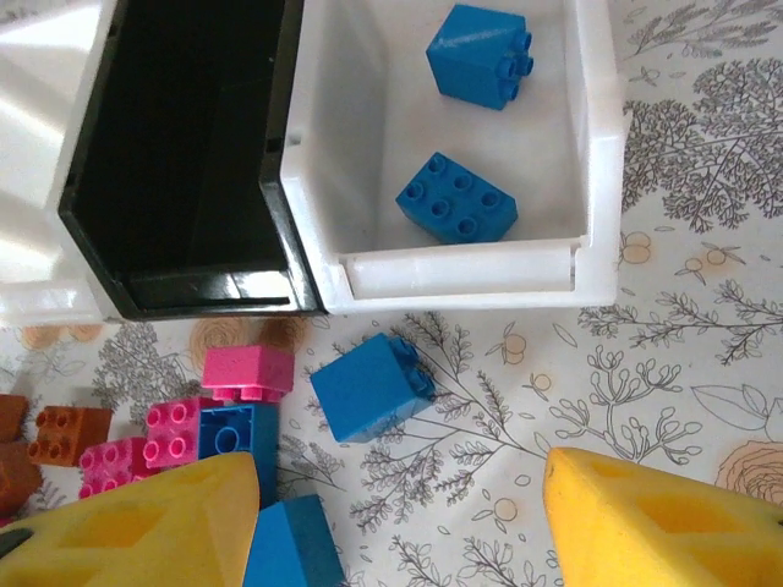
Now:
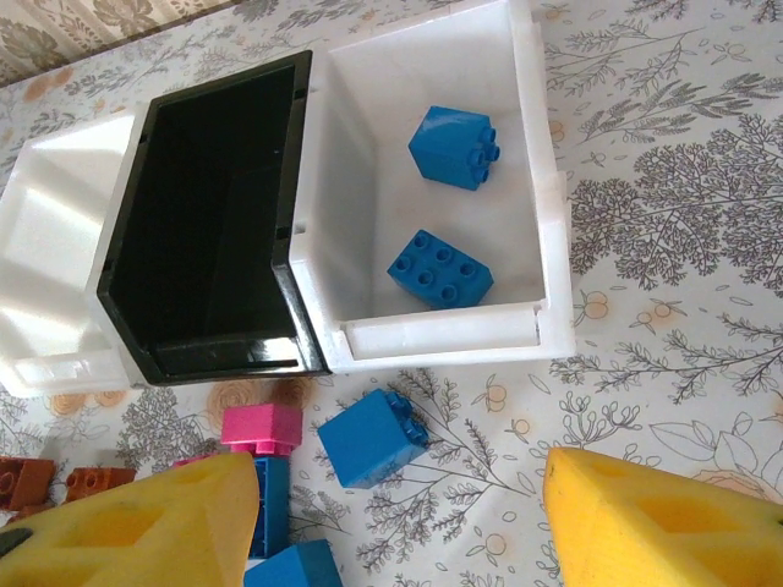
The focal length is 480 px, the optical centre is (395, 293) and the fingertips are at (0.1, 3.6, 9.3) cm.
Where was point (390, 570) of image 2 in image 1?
[386, 530]
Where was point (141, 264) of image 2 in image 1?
[110, 181]
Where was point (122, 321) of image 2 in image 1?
[89, 245]
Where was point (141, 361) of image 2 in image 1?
[113, 292]
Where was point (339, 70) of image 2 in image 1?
out of view
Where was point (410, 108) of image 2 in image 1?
[429, 8]
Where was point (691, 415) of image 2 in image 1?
[742, 378]
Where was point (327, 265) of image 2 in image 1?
[325, 188]
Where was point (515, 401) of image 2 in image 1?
[536, 354]
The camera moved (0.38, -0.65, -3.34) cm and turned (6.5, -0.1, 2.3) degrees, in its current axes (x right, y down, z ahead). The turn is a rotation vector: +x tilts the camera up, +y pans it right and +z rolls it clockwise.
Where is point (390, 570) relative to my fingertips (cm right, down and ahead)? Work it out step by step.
In image 1: (386, 530)
Lens distortion: small
Without the rotation = (386, 530) rotated by (-6.5, 0.1, -2.3) degrees = (398, 602)
Shift in y = 602 - 570 = 32 px
Pixels from centre = 602 - 293 = 309 px
Depth = (focal length * move down - pixels from centre * move ahead) / shift = (480 * (-0.65) - 309 * (-3.34)) / 32 = (-312 - (-1032.06)) / 32 = 720.06 / 32 = 22.5 cm
Right of the camera ~ -0.2 cm
Down from the camera ~ 13.2 cm
From the fingertips = (right, down, depth) - fingertips = (-0.2, 13.2, 22.5) - (0.1, 3.6, 9.3) = (-0.3, 9.6, 13.2) cm
Would the fingertips close on that exact spot? no
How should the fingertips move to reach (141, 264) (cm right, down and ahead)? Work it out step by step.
In image 1: (110, 181)
Lens distortion: small
Without the rotation = (110, 181) rotated by (-6.5, 0.1, -2.3) degrees = (113, 248)
Shift in x = 113 - 141 = -28 px
Pixels from centre = 113 - 395 = -282 px
Depth = (focal length * move right - pixels from centre * move ahead) / shift = (480 * 0.38 - (-282) * (-3.34)) / (-28) = (182.4 - 941.88) / (-28) = -759.48 / (-28) = 27.1 cm
Right of the camera ~ -14.5 cm
Down from the camera ~ -1.6 cm
From the fingertips = (right, down, depth) - fingertips = (-14.5, -1.6, 27.1) - (0.1, 3.6, 9.3) = (-14.6, -5.2, 17.8) cm
Would the fingertips close on that exact spot? no
